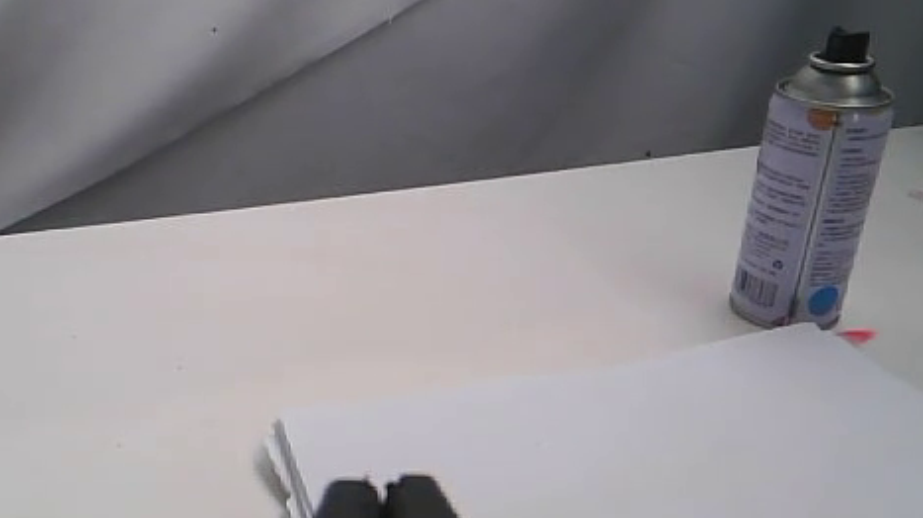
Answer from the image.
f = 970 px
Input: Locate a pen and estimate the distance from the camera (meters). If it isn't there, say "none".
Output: none
